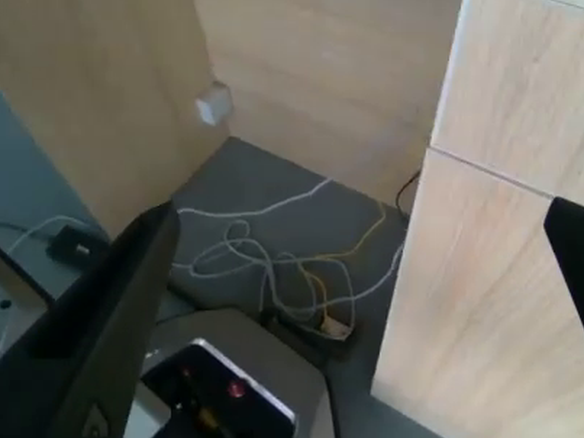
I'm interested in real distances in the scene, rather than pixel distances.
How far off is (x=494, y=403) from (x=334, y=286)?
1.797 feet

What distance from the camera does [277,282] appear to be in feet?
3.890

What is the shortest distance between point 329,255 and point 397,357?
1.593 ft

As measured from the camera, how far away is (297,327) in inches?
43.89

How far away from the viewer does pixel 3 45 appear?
81.9cm

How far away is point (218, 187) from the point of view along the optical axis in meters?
1.358

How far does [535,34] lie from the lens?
9.40 inches

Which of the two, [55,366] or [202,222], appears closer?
[55,366]

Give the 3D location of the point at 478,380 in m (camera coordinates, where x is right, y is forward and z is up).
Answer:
(0.257, 0.626, -0.223)

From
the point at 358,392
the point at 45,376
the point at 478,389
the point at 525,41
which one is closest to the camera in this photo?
the point at 45,376

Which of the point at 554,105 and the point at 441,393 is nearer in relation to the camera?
the point at 554,105

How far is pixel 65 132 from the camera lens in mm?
988

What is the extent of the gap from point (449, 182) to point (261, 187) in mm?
979

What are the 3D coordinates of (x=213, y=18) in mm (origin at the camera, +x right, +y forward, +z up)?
(-178, 1110, 460)

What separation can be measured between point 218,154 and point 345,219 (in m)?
0.442

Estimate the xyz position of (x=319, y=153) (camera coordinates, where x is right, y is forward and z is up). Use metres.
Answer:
(0.074, 1.264, 0.176)

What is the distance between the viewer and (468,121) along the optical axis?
31.7 cm

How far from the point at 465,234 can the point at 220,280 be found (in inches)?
34.21

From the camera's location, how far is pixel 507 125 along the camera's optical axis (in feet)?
0.986

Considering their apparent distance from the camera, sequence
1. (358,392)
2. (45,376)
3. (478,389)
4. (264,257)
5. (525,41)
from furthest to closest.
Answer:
(264,257) > (358,392) > (478,389) > (525,41) > (45,376)

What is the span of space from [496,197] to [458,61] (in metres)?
0.130

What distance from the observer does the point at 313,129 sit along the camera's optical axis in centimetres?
120.7

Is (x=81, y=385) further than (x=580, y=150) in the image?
No
